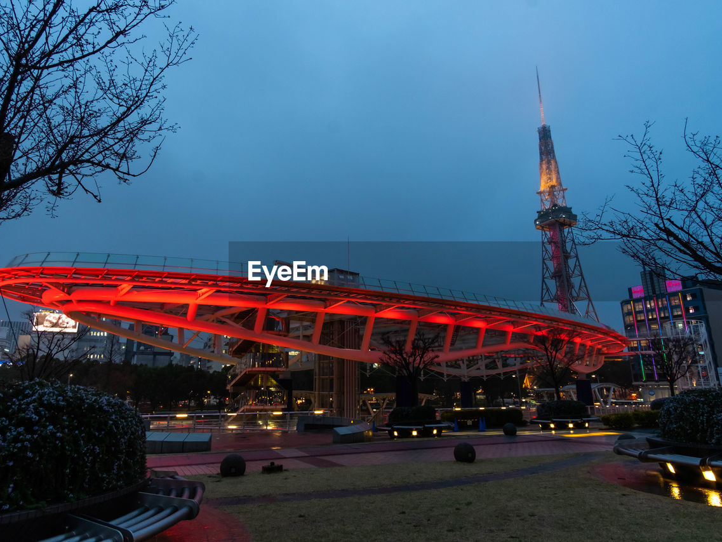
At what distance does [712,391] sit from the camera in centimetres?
957

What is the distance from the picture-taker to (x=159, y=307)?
105 ft

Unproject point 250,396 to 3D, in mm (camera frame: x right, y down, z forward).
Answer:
(-13295, 15115, 54038)

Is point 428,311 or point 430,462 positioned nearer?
point 430,462

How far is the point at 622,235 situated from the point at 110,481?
8964mm

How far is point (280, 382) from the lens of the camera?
52.2m

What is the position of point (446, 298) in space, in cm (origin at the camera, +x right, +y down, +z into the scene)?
(603, 198, 3207)

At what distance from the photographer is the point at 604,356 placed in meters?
61.2

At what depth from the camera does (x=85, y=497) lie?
4.79 metres

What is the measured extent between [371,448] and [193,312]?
14604mm

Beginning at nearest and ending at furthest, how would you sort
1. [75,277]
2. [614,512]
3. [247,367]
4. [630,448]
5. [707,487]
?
[614,512] < [707,487] < [630,448] < [75,277] < [247,367]

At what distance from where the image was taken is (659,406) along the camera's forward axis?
96.3ft

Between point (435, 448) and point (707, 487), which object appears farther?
point (435, 448)

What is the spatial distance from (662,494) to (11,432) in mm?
9989

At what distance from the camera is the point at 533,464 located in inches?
507

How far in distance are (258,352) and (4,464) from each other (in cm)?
4578

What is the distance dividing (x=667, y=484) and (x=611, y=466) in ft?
9.22

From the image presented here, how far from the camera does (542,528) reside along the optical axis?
6389 millimetres

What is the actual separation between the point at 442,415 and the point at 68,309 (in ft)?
88.9

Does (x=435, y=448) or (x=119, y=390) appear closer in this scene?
(x=435, y=448)

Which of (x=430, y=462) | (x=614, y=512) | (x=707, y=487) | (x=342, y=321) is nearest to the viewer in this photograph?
(x=614, y=512)

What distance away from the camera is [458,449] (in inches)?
519

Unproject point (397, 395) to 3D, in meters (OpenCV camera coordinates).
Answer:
(2.53, 8.78, 31.97)
